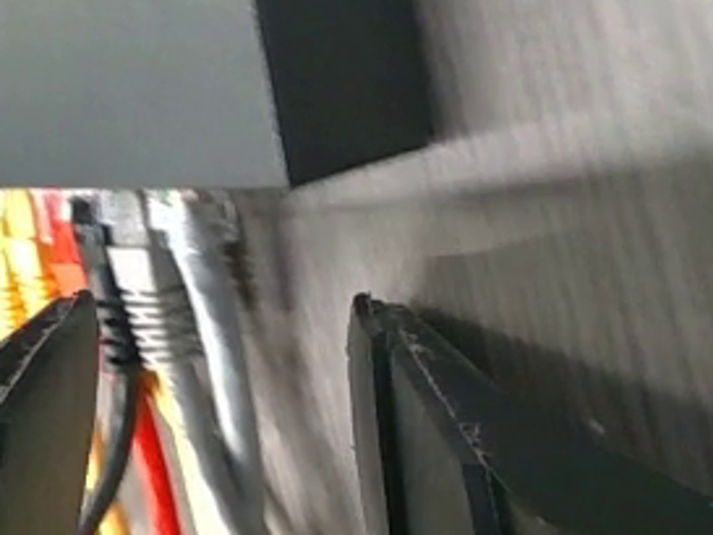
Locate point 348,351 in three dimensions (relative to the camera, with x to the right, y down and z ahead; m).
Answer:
(-0.002, 0.013, 0.158)

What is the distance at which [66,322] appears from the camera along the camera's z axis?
0.430 ft

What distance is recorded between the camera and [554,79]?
0.12 m

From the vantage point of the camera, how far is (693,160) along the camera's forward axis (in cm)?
11.1

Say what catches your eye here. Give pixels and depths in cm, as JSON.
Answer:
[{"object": "switch", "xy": [113, 22], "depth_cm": 13.8}, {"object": "grey plugs", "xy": [191, 267], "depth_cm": 15.6}]

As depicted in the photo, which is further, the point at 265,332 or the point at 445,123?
the point at 265,332

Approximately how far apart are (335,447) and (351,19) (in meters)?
0.08

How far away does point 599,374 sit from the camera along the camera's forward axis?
12.9 cm

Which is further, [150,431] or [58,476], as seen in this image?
[150,431]

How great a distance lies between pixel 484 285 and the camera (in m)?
0.14

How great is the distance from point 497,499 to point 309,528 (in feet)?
0.36

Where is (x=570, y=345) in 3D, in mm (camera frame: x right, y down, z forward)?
(26, 9, 130)

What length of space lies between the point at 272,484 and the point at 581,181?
0.319 ft

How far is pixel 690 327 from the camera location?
11.7 cm

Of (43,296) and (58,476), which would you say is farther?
(43,296)

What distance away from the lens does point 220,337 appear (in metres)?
0.16

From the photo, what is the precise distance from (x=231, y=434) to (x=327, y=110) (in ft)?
0.21

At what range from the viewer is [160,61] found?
0.13 meters
